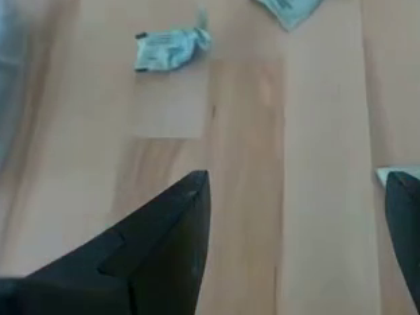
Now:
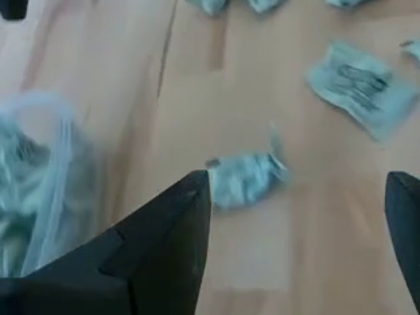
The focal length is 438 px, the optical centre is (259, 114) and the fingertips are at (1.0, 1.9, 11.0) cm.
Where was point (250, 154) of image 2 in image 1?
[178, 28]
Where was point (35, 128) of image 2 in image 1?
out of view
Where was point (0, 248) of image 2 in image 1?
out of view
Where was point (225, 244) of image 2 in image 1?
[148, 102]
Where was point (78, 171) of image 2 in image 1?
[6, 31]
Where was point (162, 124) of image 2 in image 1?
out of view
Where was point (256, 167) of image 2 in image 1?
[183, 37]
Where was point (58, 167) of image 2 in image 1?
out of view
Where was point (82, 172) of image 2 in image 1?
[10, 33]
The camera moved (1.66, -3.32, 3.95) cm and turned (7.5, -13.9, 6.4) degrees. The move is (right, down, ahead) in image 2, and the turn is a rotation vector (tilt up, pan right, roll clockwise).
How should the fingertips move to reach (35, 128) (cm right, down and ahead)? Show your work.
Match in image 1: out of view, so can't triangulate
Estimated depth ≈ 26.5 cm
Right of the camera ≈ -13.7 cm
Down from the camera ≈ 0.9 cm
Offset = (right, down, depth) − fingertips = (-13.7, 0.9, 26.5) − (1.0, 1.9, 11.0) = (-14.7, -1.0, 15.5) cm
Between the fingers? no
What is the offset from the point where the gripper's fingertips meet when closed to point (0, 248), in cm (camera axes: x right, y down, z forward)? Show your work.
Match in image 1: out of view, so can't triangulate
Estimated depth ≈ 20.9 cm
Right of the camera ≈ -12.5 cm
Down from the camera ≈ 6.5 cm
Offset = (right, down, depth) − fingertips = (-12.5, 6.5, 20.9) − (1.0, 1.9, 11.0) = (-13.5, 4.6, 9.9) cm
Between the fingers? no
